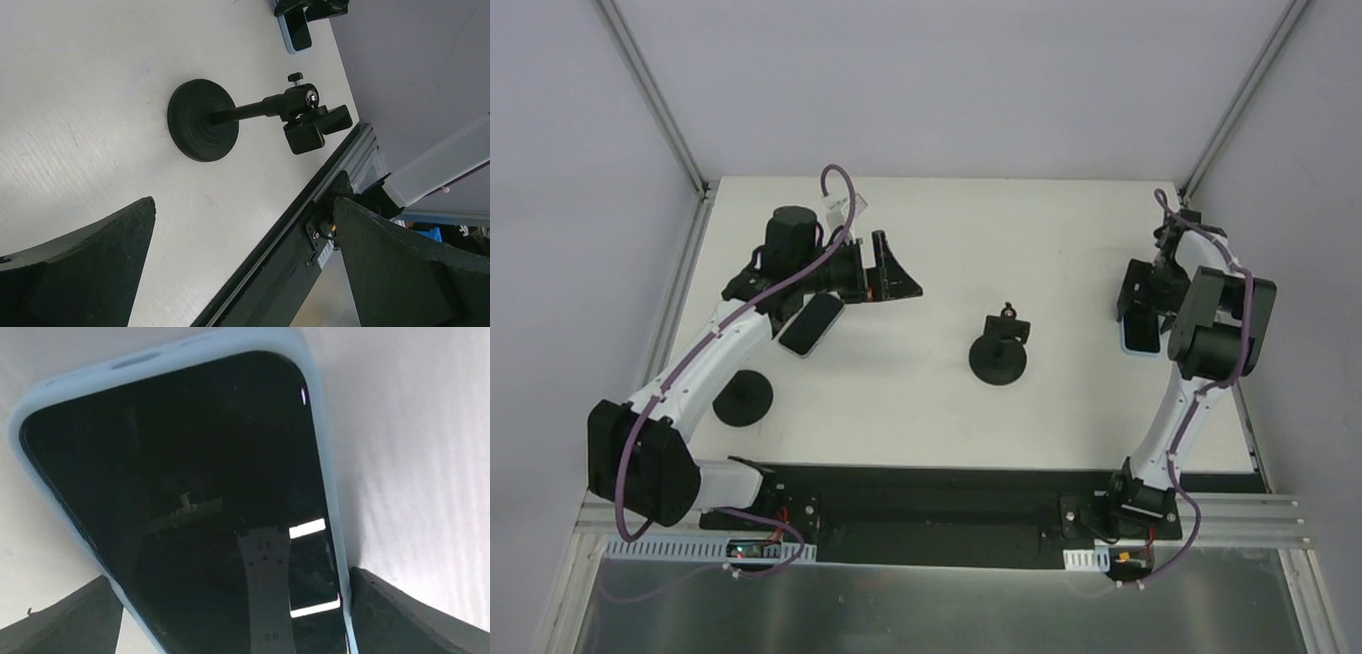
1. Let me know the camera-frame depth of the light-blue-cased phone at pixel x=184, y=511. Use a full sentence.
The distance between the lens and the light-blue-cased phone at pixel x=184, y=511 is 0.115 m.
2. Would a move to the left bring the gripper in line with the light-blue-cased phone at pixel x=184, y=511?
yes
